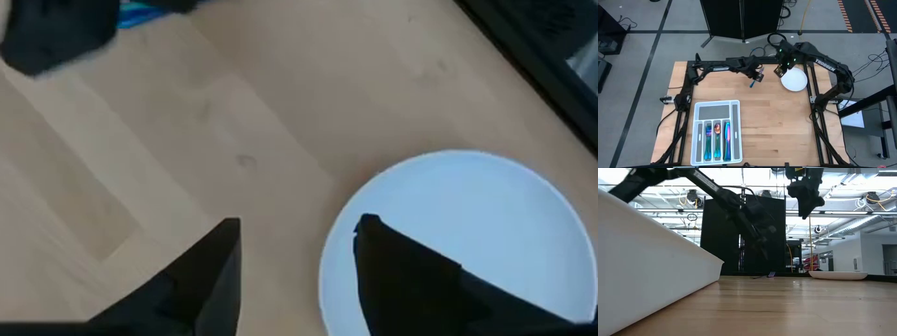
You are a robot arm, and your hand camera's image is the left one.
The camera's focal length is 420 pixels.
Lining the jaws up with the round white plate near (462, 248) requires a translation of 14.7 cm right and 11.8 cm down.
